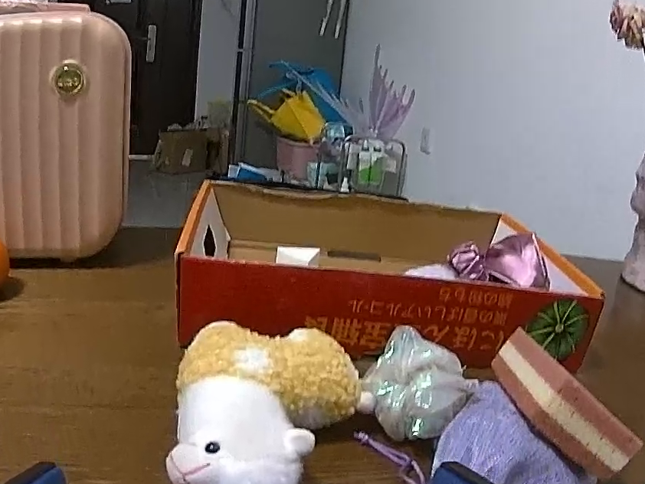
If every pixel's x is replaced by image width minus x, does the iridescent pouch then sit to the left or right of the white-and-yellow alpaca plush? left
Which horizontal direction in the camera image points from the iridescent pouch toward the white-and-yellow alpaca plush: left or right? left
